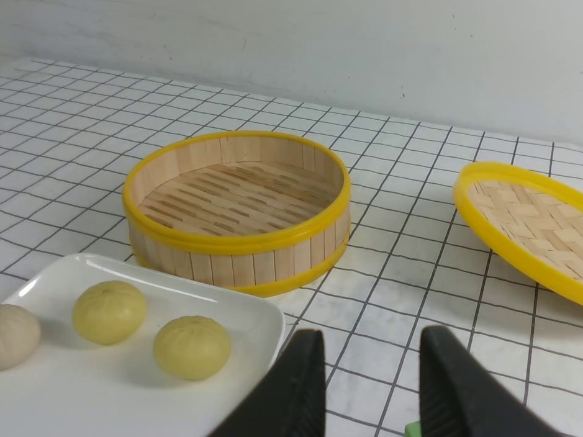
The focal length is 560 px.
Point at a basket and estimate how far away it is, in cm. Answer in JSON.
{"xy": [235, 197], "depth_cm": 60.7}
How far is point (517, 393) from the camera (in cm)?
42.5
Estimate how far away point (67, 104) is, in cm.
88.7
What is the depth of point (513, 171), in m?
0.62
